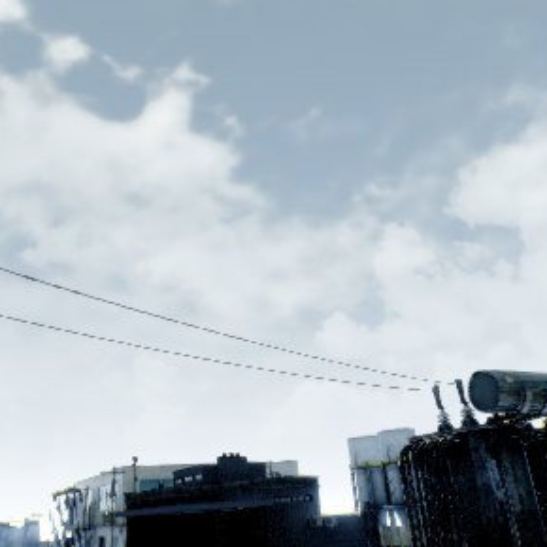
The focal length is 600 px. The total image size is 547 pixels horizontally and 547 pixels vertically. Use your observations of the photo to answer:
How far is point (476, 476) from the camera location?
12.6 metres

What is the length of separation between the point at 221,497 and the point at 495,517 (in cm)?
3403

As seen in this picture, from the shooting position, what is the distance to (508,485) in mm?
12237

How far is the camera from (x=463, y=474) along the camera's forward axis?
42.4 ft

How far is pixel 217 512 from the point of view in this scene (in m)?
35.3

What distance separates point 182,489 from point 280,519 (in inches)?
344

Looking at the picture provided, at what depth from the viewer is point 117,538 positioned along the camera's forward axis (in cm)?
6075

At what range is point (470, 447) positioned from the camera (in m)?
12.8

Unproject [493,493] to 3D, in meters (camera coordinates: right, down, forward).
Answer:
(4.11, 4.13, 12.28)

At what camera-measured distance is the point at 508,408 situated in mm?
12021

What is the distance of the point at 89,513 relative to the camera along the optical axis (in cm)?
6830

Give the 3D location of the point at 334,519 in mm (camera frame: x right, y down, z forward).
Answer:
(3506, 14851, 38840)

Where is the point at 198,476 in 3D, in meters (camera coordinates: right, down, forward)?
(-5.81, 14.89, 46.27)

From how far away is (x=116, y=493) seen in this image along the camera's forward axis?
205 feet
